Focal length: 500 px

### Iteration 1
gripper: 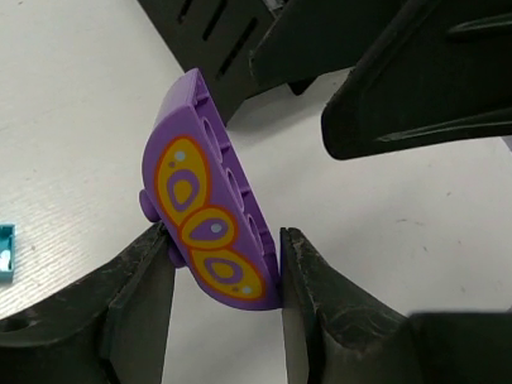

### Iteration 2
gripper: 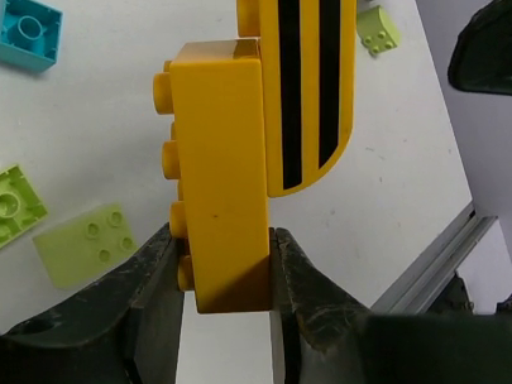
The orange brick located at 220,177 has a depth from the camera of 104 mm.
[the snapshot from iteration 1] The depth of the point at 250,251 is 128 mm.
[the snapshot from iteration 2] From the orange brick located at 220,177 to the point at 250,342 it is 297 mm.
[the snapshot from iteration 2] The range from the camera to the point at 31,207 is 252 mm.
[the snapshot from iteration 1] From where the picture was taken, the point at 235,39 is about 382 mm away.
